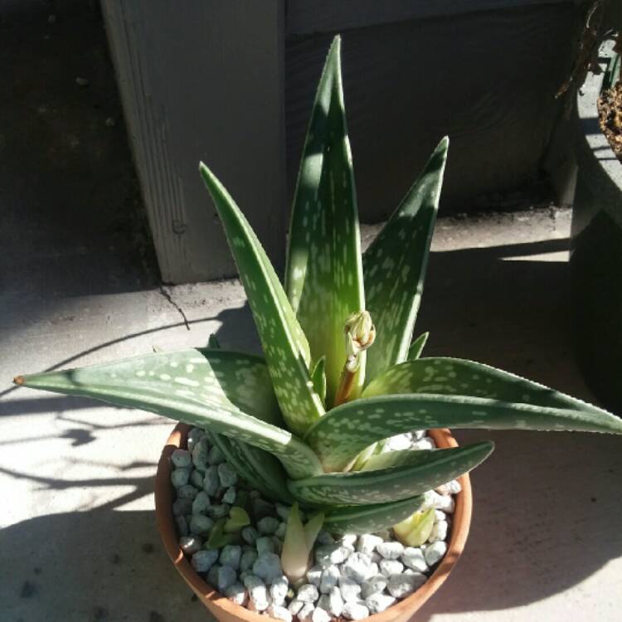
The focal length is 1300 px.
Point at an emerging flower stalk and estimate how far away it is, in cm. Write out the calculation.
Position in the image: (354, 351)
Edges: (338, 405), (365, 311)
Size in the image = √((365 - 338)² + (405 - 311)²) = 98 px
Actual size ≈ 3.7 cm
Distance from the camera = focal length × actual size / size in the image = 1300 × 3.7 / 98 = 49.1 cm
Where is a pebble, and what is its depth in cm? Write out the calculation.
Position in the image: (405, 584)
Edges: (388, 589), (426, 577)
Size in the image = √((426 - 388)² + (589 - 577)²) = 40 px
Actual size ≈ 1.8 cm
Distance from the camera = focal length × actual size / size in the image = 1300 × 1.8 / 40 = 58.5 cm
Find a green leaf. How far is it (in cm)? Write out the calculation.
Position in the image: (325, 228)
Edges: (328, 402), (337, 36)
Size in the image = √((337 - 328)² + (402 - 36)²) = 366 px
Actual size ≈ 15.4 cm
Distance from the camera = focal length × actual size / size in the image = 1300 × 15.4 / 366 = 54.7 cm
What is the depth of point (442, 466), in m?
0.495
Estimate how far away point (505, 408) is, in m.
0.451
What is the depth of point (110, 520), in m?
0.713
